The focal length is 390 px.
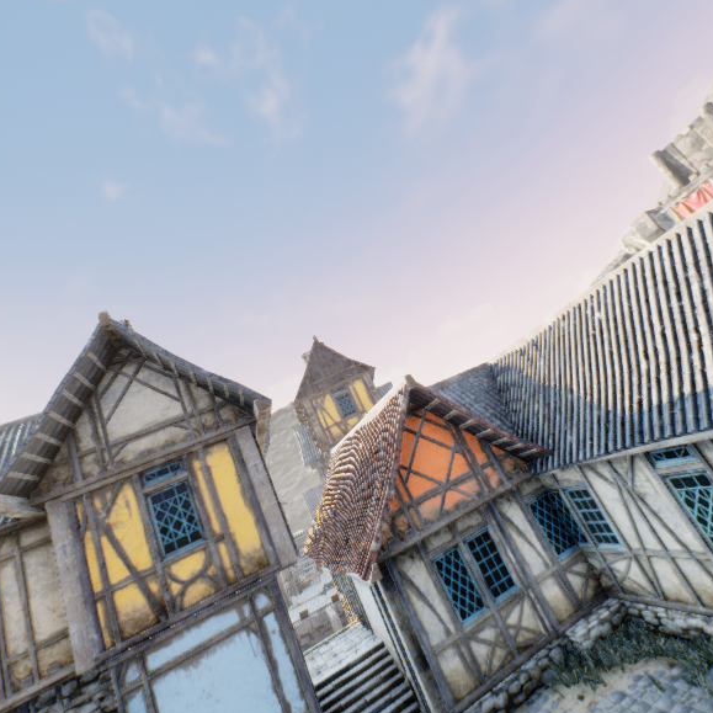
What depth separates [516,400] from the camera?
10931mm

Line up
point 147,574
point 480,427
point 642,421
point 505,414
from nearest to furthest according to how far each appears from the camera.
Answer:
1. point 642,421
2. point 147,574
3. point 480,427
4. point 505,414

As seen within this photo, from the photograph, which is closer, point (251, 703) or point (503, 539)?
point (251, 703)

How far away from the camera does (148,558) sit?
755 centimetres

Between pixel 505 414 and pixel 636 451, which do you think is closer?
pixel 636 451

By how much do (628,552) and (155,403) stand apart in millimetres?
10288

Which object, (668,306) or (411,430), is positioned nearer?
(668,306)

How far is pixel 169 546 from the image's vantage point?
304 inches

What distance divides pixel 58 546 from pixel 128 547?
123cm

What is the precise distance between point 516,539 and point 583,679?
2429 millimetres

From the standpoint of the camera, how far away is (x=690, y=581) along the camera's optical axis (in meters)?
7.27

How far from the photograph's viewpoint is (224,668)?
7146mm

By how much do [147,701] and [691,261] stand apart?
11.9 metres

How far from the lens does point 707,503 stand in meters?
6.55

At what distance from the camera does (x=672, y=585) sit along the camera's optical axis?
759 cm

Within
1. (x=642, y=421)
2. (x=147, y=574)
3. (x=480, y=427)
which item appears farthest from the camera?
(x=480, y=427)

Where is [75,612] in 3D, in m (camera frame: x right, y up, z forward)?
(-5.03, -4.58, 6.99)

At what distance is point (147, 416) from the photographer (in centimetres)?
848

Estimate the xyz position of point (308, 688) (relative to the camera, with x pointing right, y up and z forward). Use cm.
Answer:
(-89, -604, 730)

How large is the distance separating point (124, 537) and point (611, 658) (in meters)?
9.51

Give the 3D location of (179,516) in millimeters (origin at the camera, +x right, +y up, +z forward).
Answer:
(-3606, -3246, 7943)

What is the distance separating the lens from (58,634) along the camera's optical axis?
24.4 feet

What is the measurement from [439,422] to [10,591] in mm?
9274
